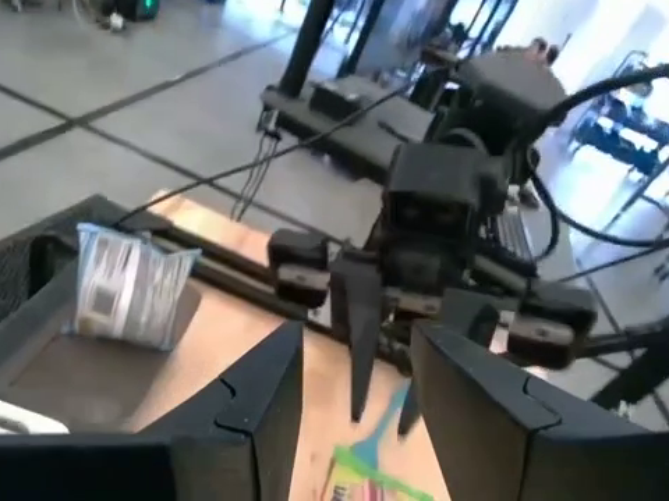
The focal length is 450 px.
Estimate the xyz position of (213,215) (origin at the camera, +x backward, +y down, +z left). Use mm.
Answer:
(-767, -61, 208)

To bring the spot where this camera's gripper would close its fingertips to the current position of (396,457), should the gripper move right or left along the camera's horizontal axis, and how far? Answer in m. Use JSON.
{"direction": "right", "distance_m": 0.069}

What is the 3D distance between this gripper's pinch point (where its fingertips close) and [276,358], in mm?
31

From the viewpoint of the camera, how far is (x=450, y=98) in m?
0.288

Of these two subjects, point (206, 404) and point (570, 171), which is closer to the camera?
point (206, 404)

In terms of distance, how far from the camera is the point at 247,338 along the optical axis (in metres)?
0.587

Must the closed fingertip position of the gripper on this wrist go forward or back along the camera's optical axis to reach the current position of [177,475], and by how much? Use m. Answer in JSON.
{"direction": "back", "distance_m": 0.075}

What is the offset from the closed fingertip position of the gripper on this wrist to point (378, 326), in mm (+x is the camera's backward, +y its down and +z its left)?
(-132, 20, -19)

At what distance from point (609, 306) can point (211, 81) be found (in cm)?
350.0

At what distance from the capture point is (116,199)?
2077 mm

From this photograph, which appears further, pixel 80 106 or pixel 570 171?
pixel 570 171

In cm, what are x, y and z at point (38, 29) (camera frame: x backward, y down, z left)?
(-322.5, -163.9, 219.7)

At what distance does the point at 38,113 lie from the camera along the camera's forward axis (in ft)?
7.812

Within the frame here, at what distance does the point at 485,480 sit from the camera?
0.071 meters

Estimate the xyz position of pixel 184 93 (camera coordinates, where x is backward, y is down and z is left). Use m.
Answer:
(-3.359, -1.183, 1.134)

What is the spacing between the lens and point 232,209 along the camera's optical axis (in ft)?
7.835

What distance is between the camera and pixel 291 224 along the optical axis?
250.5cm

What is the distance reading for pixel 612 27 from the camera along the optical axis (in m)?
4.624

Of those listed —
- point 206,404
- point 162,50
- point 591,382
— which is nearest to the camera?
point 206,404

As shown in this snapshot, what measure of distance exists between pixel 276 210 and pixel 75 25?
2634 millimetres

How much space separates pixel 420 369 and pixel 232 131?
3.258 meters

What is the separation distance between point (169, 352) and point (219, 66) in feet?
13.835

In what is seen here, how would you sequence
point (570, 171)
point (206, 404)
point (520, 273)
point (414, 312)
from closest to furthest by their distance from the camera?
point (206, 404)
point (414, 312)
point (520, 273)
point (570, 171)

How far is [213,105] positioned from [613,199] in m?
3.796

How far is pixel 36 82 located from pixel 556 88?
3166 millimetres

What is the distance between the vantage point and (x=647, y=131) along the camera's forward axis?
4.522 metres
